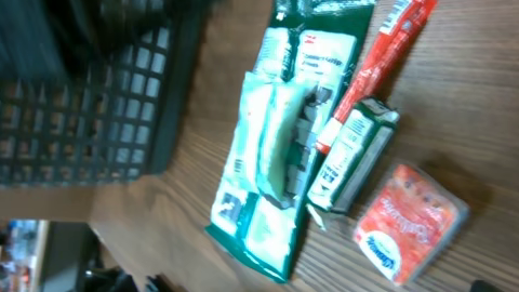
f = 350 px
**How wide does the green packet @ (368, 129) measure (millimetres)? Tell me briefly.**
The green packet @ (368, 129) is roughly 36 mm across.

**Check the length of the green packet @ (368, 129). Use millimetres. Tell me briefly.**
From one end to the other, the green packet @ (368, 129) is roughly 111 mm.

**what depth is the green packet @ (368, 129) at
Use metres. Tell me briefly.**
Measured from the camera, the green packet @ (368, 129) is 0.272 m away.

